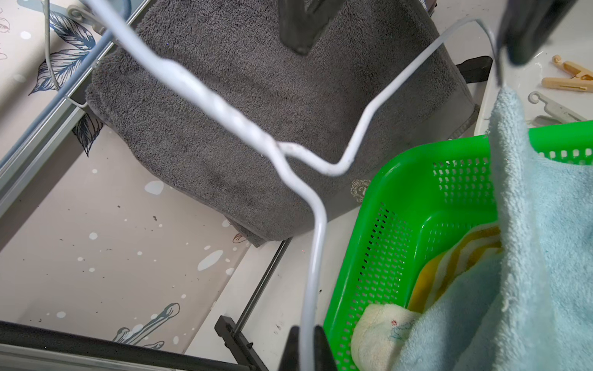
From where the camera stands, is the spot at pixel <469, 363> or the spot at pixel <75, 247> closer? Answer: Of the spot at pixel <469, 363> and the spot at pixel <75, 247>, the camera is closer to the spot at pixel <469, 363>.
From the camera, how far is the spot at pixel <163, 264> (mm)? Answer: Looking through the camera, the spot at pixel <163, 264> is about 579 mm away.
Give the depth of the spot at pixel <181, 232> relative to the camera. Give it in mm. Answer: The spot at pixel <181, 232> is at a depth of 589 mm.
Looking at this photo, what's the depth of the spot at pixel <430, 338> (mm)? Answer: The distance from the camera to the spot at pixel <430, 338> is 187 mm.
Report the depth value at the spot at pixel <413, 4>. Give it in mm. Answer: The depth of the spot at pixel <413, 4> is 275 mm.
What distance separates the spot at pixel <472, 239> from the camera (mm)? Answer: The photo places the spot at pixel <472, 239> at a depth of 268 mm.
